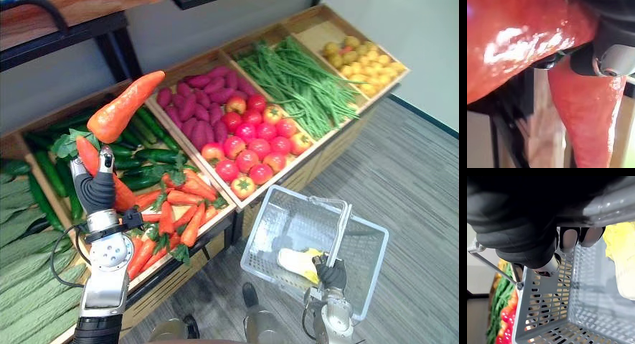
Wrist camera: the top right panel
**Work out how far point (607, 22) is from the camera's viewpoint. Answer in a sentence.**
The range from the camera to point (607, 22) is 8.5 centimeters.

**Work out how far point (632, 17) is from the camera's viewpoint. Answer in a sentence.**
The range from the camera to point (632, 17) is 7.2 centimeters.

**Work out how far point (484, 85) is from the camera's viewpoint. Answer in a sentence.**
The range from the camera to point (484, 85) is 6.7 centimeters.

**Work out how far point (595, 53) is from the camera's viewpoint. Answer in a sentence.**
The range from the camera to point (595, 53) is 11.2 centimeters.

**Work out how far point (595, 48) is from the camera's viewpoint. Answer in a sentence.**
The range from the camera to point (595, 48) is 10.8 centimeters.

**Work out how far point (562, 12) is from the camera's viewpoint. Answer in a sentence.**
The range from the camera to point (562, 12) is 8.0 centimeters.

